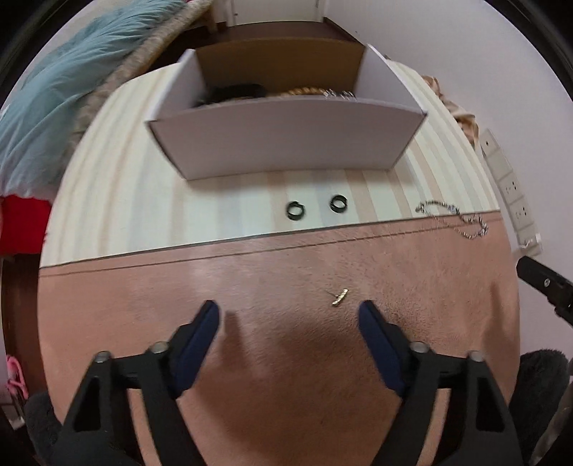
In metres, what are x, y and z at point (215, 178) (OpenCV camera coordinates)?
(-0.058, -0.052, 0.164)

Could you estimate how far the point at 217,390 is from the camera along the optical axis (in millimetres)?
116

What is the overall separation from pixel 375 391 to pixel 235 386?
94 mm

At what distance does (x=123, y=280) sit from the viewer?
13.7 centimetres

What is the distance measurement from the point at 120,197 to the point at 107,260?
0.197 ft

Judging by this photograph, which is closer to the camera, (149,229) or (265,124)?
(265,124)

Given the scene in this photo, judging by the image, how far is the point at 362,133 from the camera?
0.421ft

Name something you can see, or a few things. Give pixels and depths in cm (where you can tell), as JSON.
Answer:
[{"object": "teal fluffy throw", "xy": [72, 82]}, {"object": "white cardboard box", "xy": [283, 140], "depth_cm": 13.3}, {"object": "silver chain necklace", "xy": [455, 219]}, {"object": "small gold earring", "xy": [339, 298], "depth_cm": 13.8}]

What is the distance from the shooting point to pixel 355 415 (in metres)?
0.111

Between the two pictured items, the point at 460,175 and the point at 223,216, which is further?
the point at 460,175

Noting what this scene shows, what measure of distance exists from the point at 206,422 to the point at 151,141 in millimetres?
258

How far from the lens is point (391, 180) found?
0.551ft

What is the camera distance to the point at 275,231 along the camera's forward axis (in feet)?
0.496

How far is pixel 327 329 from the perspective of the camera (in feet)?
0.431

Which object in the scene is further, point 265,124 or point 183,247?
point 183,247

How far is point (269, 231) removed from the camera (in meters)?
0.151

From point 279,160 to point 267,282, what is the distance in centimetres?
8.7

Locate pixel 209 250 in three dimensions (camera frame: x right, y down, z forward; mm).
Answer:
(-54, 5, 146)
